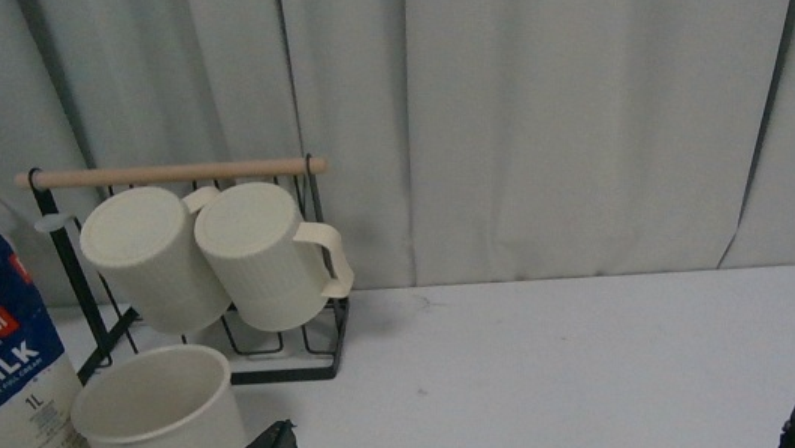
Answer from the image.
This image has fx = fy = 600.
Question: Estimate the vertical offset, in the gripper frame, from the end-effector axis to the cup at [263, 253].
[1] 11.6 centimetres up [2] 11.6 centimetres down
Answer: [2]

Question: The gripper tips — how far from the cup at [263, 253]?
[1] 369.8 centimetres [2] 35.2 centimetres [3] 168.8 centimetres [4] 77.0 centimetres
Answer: [2]

